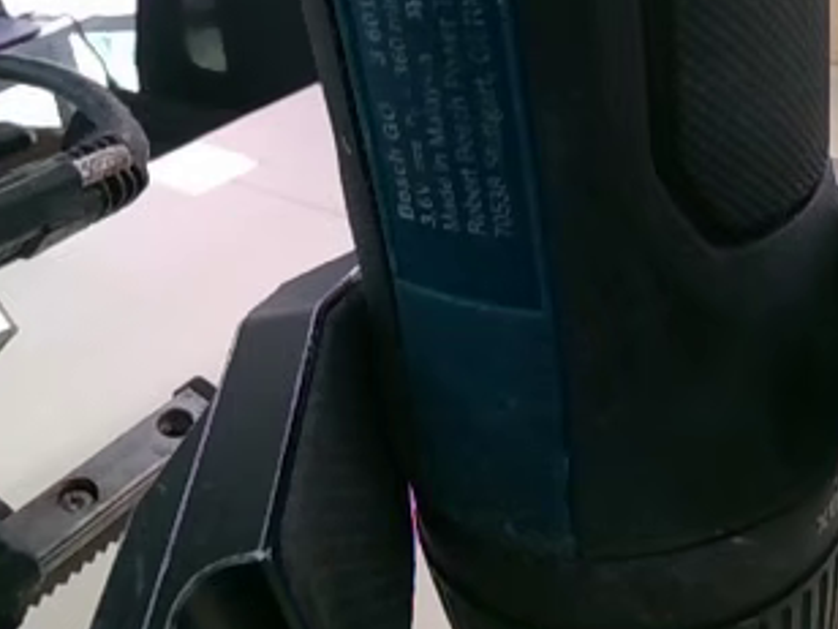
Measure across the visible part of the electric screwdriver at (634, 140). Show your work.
Actual size ≈ 3.3 cm
Opposite edges: (342, 151), (826, 134)
Size in the image = √((826 − 342)² + (151 − 134)²) = 484 px
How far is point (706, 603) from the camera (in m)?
0.079
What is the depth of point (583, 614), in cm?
8.0
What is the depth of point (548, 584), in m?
0.080
